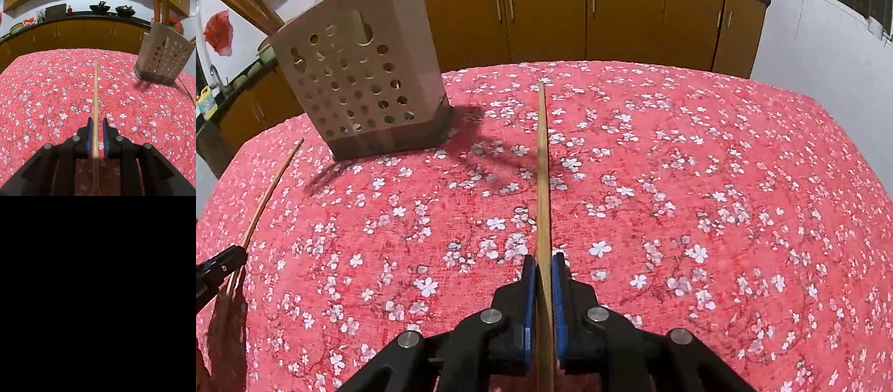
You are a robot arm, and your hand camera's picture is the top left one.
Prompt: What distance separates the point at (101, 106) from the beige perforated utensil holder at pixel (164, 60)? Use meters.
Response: Estimated: 0.172 meters.

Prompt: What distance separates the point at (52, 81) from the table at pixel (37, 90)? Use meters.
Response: Estimated: 0.038 meters.

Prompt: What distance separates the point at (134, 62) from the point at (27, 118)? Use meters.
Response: Estimated: 0.303 meters.

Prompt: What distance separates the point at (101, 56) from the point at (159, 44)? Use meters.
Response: Estimated: 0.171 meters.

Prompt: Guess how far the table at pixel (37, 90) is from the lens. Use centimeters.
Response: I'd estimate 15.9 centimeters.

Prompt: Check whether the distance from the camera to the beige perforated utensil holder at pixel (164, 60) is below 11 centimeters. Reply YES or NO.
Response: NO

